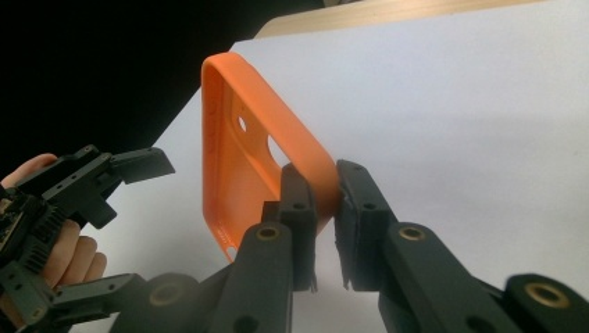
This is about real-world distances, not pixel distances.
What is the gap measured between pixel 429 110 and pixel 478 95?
0.131ft

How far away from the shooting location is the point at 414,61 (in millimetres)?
318

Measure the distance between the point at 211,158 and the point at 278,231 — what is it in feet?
0.446

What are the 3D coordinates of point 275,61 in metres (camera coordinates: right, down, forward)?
(-0.027, -0.162, 0.463)

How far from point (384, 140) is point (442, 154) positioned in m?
0.053

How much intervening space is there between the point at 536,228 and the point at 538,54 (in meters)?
0.159

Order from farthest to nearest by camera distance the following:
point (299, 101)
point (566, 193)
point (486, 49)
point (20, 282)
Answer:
1. point (299, 101)
2. point (486, 49)
3. point (566, 193)
4. point (20, 282)

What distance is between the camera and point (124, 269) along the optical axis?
357mm

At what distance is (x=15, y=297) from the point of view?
15.1 centimetres

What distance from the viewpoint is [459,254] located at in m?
0.197

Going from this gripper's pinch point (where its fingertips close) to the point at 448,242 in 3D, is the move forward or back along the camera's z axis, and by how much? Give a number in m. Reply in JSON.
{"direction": "forward", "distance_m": 0.092}

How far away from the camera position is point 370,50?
0.366 metres

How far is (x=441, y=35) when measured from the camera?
1.053 ft

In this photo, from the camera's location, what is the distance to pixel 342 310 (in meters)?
0.213

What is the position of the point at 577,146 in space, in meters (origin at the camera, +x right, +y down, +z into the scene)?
(0.189, -0.014, 0.200)

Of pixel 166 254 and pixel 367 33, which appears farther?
pixel 367 33

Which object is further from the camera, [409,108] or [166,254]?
[166,254]

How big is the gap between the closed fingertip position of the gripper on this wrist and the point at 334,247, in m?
0.145

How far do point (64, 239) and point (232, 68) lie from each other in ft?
0.562

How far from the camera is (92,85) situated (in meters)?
0.675

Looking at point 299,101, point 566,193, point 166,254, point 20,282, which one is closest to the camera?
point 20,282

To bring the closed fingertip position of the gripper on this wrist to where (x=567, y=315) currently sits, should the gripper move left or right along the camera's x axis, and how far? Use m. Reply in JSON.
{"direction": "right", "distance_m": 0.035}

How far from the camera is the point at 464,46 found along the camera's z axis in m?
0.296

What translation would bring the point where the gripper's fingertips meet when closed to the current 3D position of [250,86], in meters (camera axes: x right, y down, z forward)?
(-0.026, -0.040, 0.006)

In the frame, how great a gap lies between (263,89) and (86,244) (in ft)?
0.628

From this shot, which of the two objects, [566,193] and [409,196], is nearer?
[566,193]

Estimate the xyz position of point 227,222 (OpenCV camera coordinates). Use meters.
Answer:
(-0.048, 0.040, 0.217)
